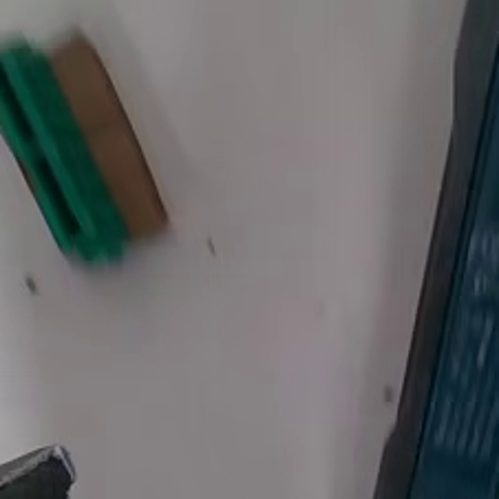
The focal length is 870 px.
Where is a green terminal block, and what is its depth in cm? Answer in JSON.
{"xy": [20, 85], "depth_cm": 15.4}
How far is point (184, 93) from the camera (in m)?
0.158
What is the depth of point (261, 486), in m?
0.177
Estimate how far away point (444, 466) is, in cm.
13.2
